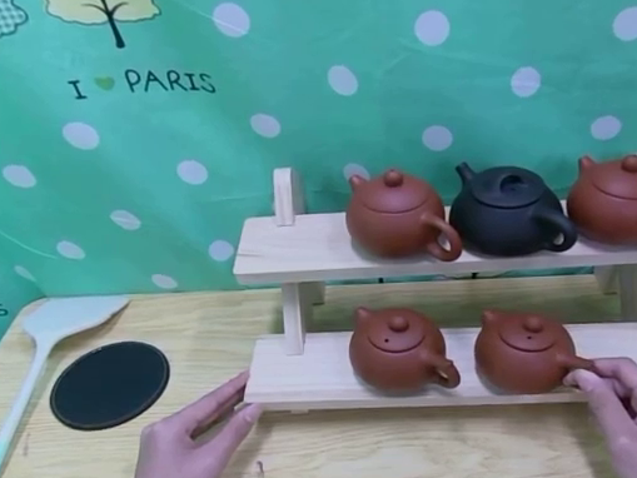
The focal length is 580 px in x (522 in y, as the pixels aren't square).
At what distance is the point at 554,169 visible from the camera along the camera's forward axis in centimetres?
54.2

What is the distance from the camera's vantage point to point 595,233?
0.438m

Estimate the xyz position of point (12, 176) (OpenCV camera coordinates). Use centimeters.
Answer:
(-27.7, -6.1, 57.9)

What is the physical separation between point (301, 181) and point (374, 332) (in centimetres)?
21.1

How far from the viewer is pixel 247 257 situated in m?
0.501

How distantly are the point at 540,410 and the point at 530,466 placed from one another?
5.6cm

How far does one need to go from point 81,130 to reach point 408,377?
35.9 centimetres

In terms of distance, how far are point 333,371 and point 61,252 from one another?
33.7cm

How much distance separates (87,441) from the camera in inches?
20.76

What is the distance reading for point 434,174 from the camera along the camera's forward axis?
0.543m

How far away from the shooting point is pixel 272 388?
1.606 feet

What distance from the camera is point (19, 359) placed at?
0.628 meters

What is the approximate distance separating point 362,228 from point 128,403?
292 millimetres

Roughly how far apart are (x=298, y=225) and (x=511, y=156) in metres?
0.209

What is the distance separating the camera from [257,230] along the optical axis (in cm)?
52.8

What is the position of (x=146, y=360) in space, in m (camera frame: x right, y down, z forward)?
(-0.171, 0.134, 0.598)

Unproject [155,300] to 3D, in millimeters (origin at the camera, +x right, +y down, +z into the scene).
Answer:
(-180, 76, 672)

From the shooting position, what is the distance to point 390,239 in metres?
0.455
